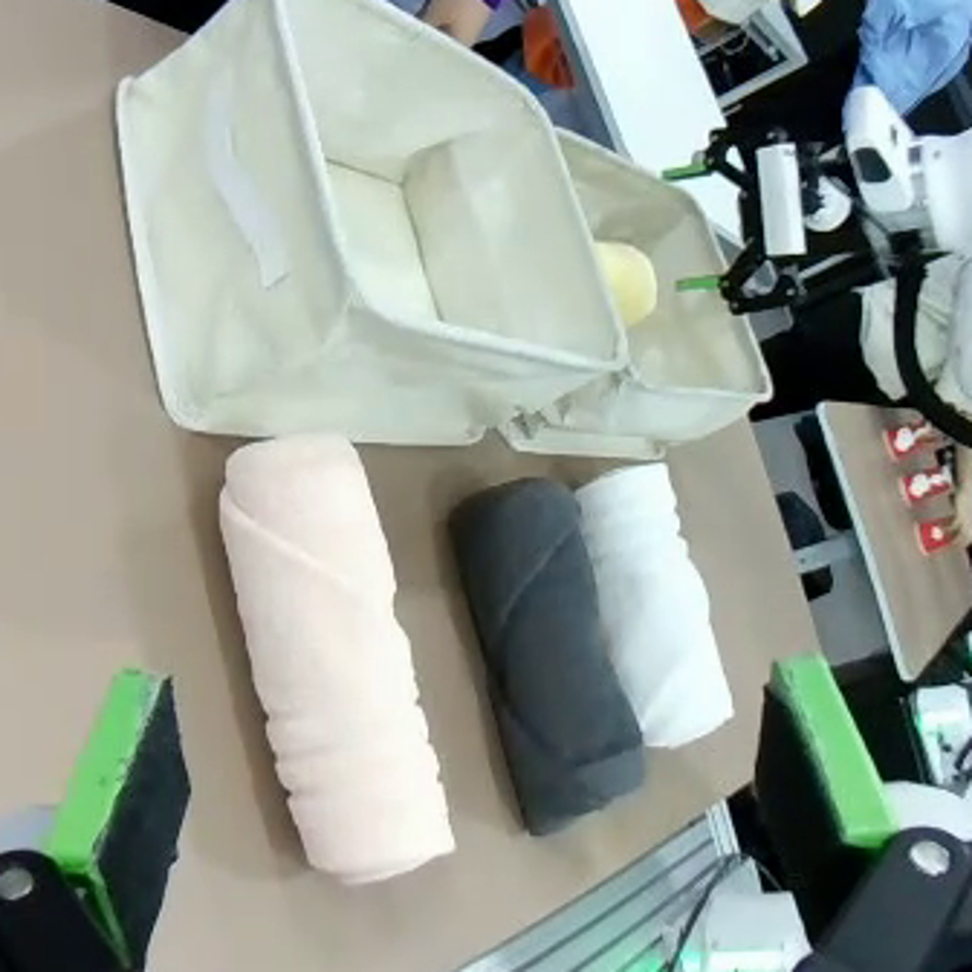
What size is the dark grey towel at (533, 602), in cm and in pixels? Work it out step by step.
Physical size ≈ 20.7 cm
Endpoints: (501, 488), (591, 811)
Size in pixels = √((591 - 501)² + (811 - 488)²) = 335 px
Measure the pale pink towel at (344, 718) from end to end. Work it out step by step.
Physical size ≈ 21.5 cm
Endpoints: (281, 440), (381, 877)
Size in pixels = √((381 - 281)² + (877 - 440)²) = 448 px
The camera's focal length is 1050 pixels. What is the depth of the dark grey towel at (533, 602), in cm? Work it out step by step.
Depth = focal length · physical size / size in pixels = 1050 · 20.7 / 335 = 64.9 cm
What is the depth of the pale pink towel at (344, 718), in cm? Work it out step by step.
Depth = focal length · physical size / size in pixels = 1050 · 21.5 / 448 = 50.4 cm
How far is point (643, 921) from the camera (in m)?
0.94
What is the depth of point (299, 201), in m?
0.48
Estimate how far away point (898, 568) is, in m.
2.04
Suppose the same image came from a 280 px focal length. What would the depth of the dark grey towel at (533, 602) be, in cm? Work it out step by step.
Depth = focal length · physical size / size in pixels = 280 · 20.7 / 335 = 17.3 cm
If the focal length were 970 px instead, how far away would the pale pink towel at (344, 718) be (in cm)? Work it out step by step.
Depth = focal length · physical size / size in pixels = 970 · 21.5 / 448 = 46.6 cm
